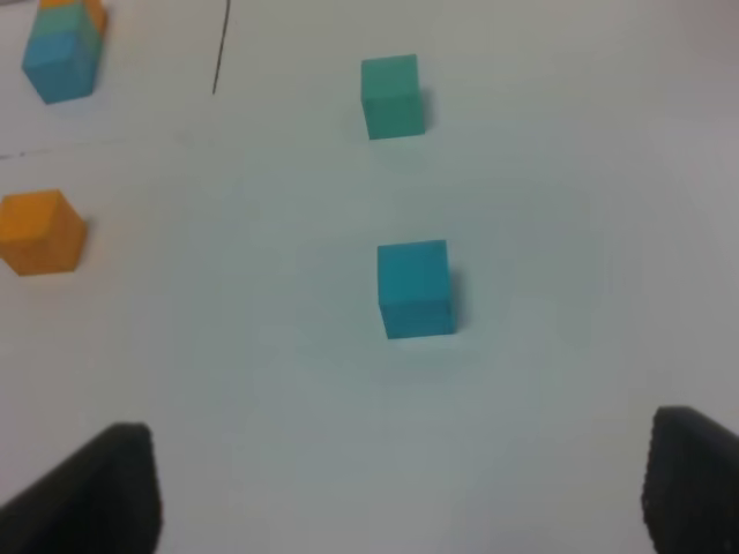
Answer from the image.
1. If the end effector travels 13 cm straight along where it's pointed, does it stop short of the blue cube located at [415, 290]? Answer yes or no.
yes
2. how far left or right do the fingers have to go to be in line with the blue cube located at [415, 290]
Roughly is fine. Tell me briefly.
About 2 cm to the right, I think.
